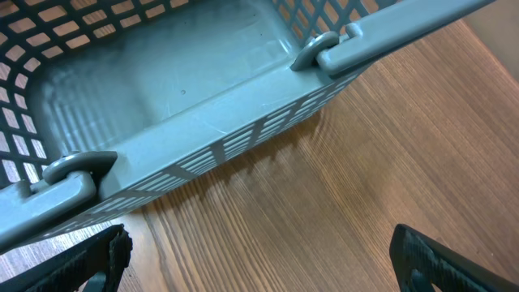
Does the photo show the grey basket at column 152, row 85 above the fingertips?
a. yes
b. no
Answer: a. yes
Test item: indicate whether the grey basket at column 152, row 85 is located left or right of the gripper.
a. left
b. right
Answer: a. left
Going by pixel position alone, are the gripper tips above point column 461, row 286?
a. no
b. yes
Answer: b. yes
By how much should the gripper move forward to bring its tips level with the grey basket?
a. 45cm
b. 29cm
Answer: b. 29cm
